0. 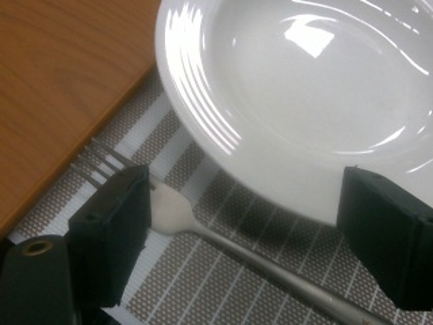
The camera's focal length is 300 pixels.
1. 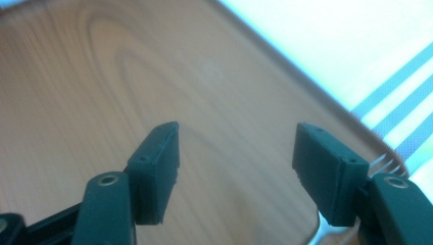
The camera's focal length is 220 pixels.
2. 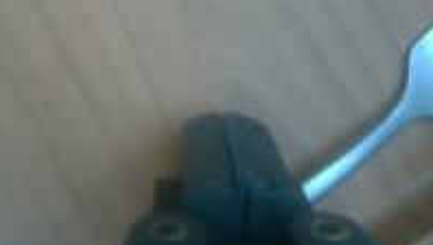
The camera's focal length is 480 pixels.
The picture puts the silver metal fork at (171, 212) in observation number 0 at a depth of 15.4cm.
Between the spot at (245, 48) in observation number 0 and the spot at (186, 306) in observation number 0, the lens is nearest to the spot at (186, 306) in observation number 0.
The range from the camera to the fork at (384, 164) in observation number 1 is 17.4cm.
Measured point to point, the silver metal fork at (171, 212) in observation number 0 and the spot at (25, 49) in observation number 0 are 13.9cm apart.
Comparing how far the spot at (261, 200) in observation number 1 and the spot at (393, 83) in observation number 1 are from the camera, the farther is the spot at (393, 83) in observation number 1.
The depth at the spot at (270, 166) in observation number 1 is 17.4cm.
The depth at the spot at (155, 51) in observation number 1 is 22.4cm.
